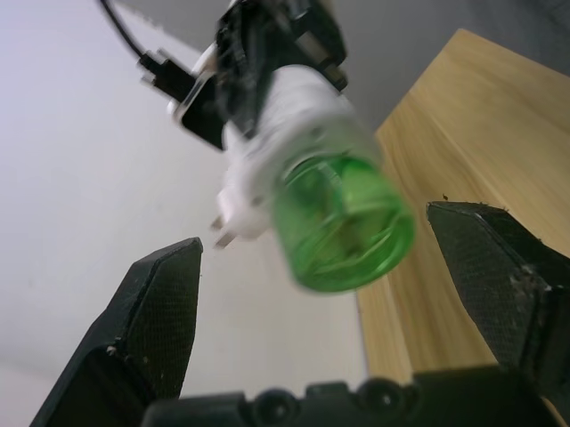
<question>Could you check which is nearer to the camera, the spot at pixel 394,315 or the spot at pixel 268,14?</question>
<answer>the spot at pixel 268,14</answer>
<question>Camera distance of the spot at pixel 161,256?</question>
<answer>3.4 inches</answer>
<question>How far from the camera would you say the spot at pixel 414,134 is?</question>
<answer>20.0 inches</answer>
